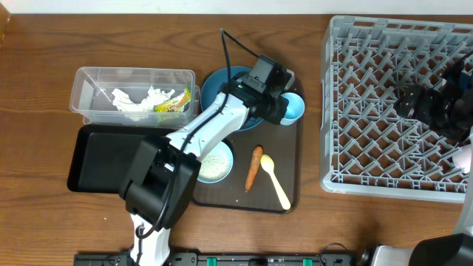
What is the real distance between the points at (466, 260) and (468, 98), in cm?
24.4
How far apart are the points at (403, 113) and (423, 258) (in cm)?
30.2
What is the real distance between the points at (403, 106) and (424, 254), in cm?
30.5
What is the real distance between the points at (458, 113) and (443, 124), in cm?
5.4
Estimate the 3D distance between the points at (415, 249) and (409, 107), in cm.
28.8
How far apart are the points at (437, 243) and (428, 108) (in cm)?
29.4
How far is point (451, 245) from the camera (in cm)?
40.3
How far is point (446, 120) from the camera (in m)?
0.599
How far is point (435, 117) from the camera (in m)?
0.626
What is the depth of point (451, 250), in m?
0.400
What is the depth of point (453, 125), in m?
0.592
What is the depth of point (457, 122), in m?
0.574
